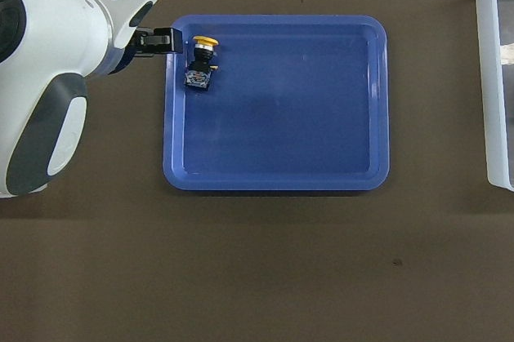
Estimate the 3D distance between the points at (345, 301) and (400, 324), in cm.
8.9
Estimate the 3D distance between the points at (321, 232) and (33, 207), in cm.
43.9
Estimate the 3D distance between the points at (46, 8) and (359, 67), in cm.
55.4
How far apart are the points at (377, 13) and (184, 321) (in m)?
0.558
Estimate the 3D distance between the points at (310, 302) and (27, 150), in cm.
54.0
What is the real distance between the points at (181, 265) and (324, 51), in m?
0.397
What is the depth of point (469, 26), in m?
0.899
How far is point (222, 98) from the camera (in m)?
0.883
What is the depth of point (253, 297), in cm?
84.5
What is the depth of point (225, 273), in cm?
84.8
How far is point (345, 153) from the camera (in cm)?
86.9
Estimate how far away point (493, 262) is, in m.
0.852
